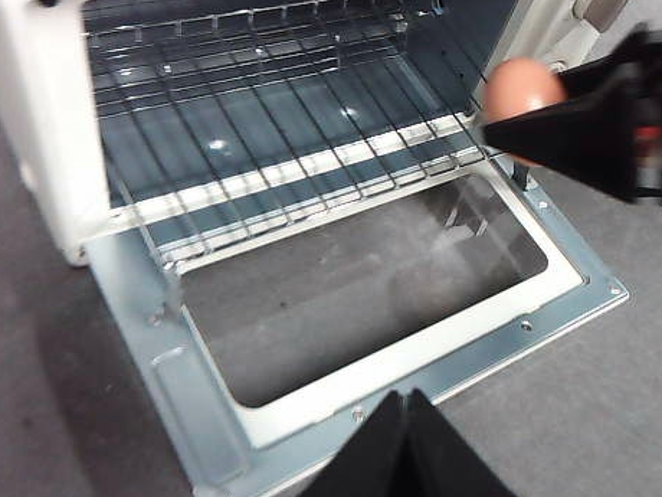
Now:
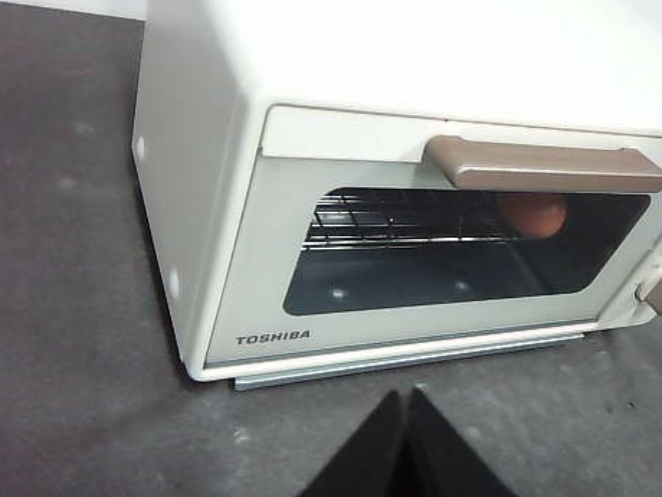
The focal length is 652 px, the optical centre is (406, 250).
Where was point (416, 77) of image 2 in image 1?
out of view
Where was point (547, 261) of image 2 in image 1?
[435, 73]
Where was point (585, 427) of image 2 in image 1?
[481, 234]
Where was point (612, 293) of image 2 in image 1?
hidden
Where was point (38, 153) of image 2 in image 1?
out of view
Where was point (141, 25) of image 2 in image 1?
out of view
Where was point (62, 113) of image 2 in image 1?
out of view
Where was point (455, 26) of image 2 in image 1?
out of view
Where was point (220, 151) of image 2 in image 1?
[3, 53]
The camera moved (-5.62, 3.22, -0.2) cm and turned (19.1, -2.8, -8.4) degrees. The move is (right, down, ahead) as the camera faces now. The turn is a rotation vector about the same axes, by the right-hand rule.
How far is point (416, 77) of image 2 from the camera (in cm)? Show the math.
Match in image 1: out of view, so can't triangulate
Depth by eye: about 28.5 cm
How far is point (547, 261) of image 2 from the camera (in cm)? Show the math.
Match in image 1: (435, 73)
Lens distortion: small
Without the rotation = (435, 73) rotated by (-19.1, 2.8, 8.4) degrees = (475, 302)
Disparity in x = 475 - 547 = -72 px
Pixels from centre = 475 - 406 = 69 px
Depth = (focal length * move right - pixels from centre * move ahead) / disparity = (652 * (-5.62) - 69 * (-0.2)) / (-72) = (-3664.24 - (-13.8)) / (-72) = -3650.44 / (-72) = 50.7 cm
